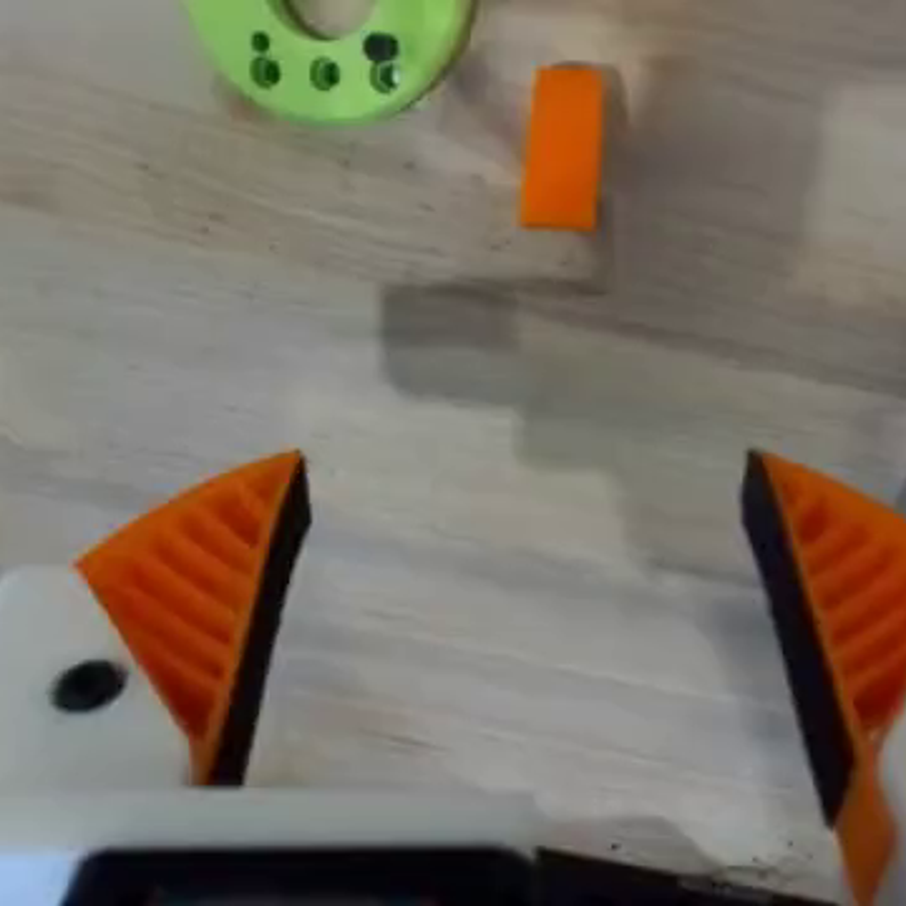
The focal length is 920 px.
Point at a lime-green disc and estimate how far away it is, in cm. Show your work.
Location: (346, 79)
Edge pixels: (215, 62), (451, 62)
Size in pixels = 451 - 215 = 236 px
True size ≈ 7.4 cm
Distance from the camera = focal length × true size / size in pixels = 920 × 7.4 / 236 = 28.8 cm
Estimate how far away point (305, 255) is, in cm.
33.0
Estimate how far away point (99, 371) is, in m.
0.35
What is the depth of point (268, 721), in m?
0.41
